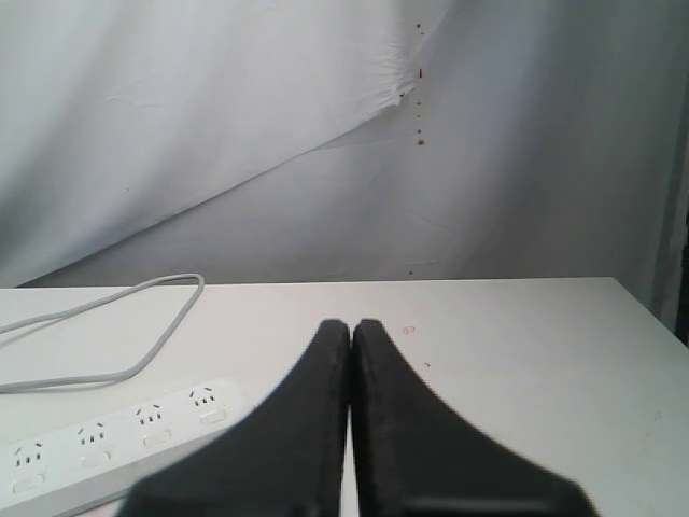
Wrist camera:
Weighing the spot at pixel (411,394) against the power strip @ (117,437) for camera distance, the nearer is the spot at pixel (411,394).
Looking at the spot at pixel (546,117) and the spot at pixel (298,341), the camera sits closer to the spot at pixel (298,341).
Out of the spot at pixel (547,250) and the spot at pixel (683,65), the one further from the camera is the spot at pixel (547,250).
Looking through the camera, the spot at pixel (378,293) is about 64.5 cm away.
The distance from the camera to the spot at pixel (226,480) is 5.6 cm.
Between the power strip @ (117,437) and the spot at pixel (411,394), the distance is 37.9 cm.
